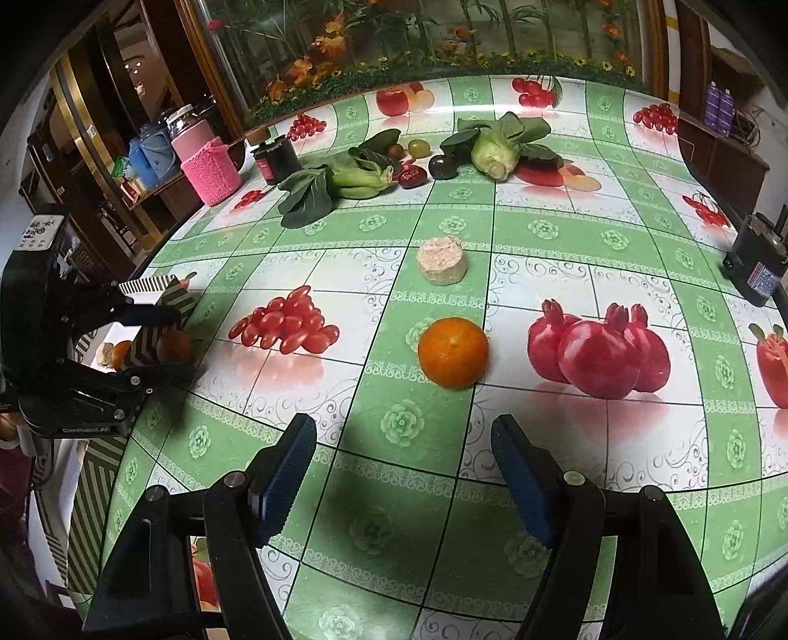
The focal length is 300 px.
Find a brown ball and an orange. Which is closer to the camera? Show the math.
Brown ball: at (173, 347), depth ~ 17.7 cm
Orange: at (452, 349), depth ~ 12.5 cm
Compare the depths: 12.5 < 17.7
Closer to the camera: orange
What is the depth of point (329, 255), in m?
0.225
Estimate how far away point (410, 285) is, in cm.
18.7
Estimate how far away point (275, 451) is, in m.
0.089
